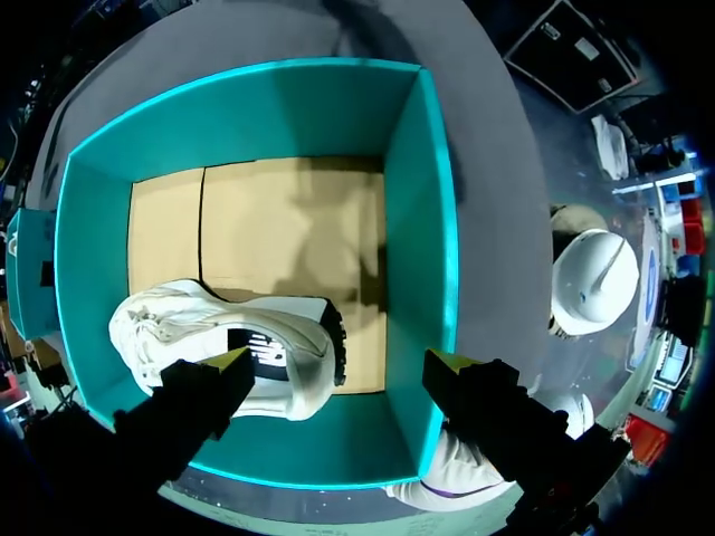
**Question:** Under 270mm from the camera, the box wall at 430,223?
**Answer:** Yes.

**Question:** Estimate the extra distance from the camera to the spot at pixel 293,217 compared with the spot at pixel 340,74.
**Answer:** ~125mm.

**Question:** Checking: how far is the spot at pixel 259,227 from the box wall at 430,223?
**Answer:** ~183mm.

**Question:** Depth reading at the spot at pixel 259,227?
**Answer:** ~243mm.

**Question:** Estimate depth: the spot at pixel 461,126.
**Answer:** ~259mm.

